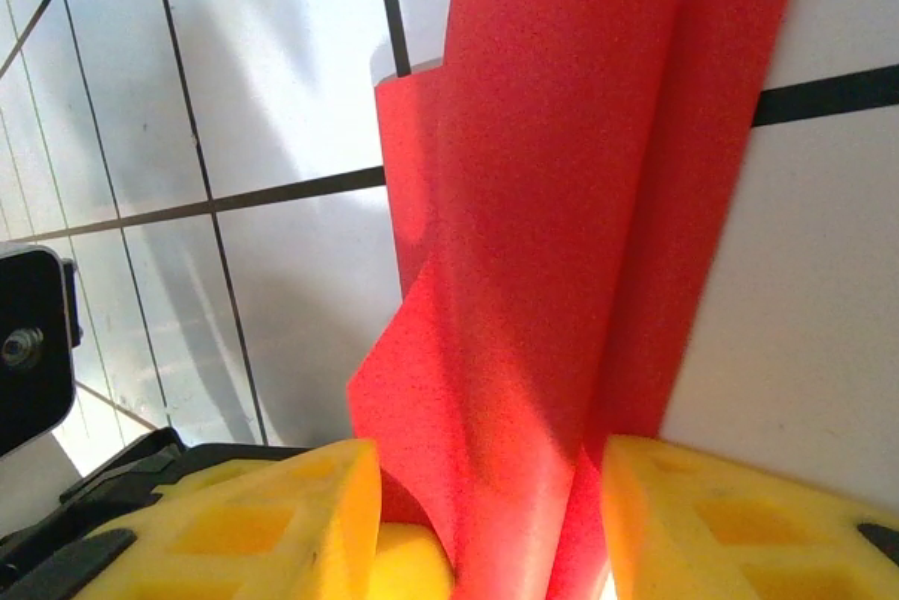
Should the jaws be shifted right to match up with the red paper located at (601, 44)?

Yes.

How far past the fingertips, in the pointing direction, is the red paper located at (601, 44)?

0.3 inches.

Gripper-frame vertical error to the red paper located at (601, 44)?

2.5 inches up.

